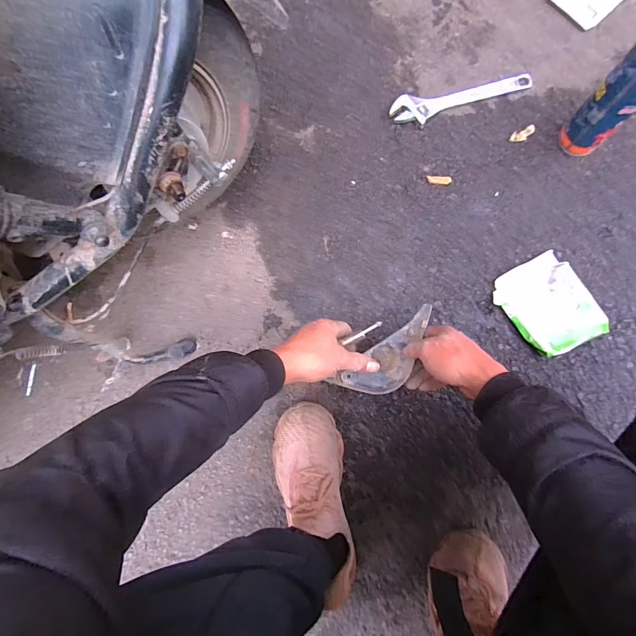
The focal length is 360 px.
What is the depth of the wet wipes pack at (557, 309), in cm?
57.6
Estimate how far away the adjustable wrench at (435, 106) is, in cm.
63.1
